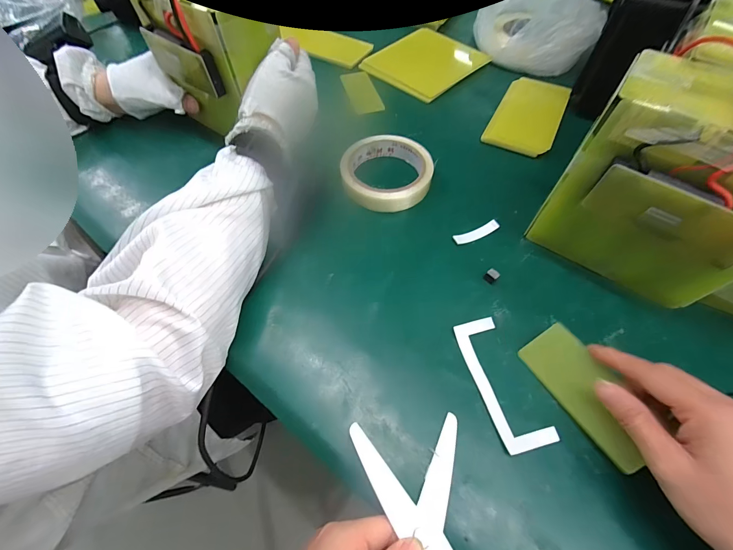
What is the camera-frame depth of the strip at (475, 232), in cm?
32.3
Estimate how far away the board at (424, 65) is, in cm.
48.7
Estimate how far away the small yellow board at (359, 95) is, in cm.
45.7
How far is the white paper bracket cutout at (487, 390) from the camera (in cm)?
24.9
